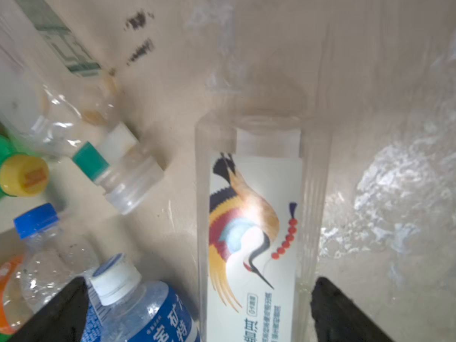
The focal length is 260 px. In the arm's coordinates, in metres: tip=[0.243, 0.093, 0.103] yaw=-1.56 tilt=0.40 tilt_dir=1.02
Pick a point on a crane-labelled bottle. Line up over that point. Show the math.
Crane-labelled bottle: pixel (255, 242)
Going straight down, the gripper lands at: (229, 236)
Error right in the image ≈ 0.013 m
Error up in the image ≈ 0.000 m
Image right, in the arm's axes = (cos(yaw), sin(yaw)) = (cos(-1.56), sin(-1.56)) = (0.011, -1.000)
Image up, in the arm's axes = (-sin(yaw), cos(yaw)) = (1.000, 0.011)
Move = error right × image right + error up × image up = 0.013 × (0.011, -1.000) + 0.000 × (1.000, 0.011) = (0.000, -0.013) m
Target = tip + move = (0.243, 0.093) + (0.000, -0.013) = (0.243, 0.080) m
Distance to move = √(0.000² + (-0.013)²) = 0.013 m
Lined up to begin with (within 0.02 m)? 0.013 < 0.02, so yes
